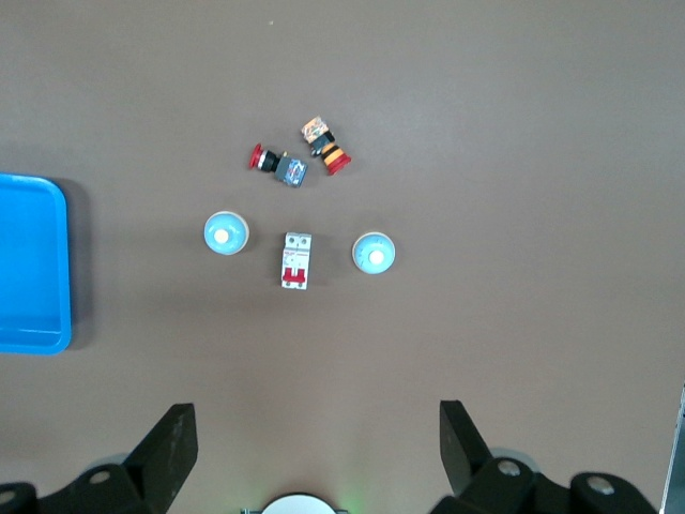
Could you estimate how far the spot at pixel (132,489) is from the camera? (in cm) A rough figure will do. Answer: 10 cm.
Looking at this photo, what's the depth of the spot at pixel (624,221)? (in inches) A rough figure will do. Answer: Roughly 25 in from the viewpoint.
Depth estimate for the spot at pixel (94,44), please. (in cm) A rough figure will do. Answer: Its depth is about 56 cm.
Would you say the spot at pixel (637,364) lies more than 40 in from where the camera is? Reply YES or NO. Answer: NO
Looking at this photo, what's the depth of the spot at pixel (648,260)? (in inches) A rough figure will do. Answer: It's 26 in away.
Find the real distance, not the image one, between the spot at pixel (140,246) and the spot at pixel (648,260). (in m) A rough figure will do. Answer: Estimated: 0.80 m.
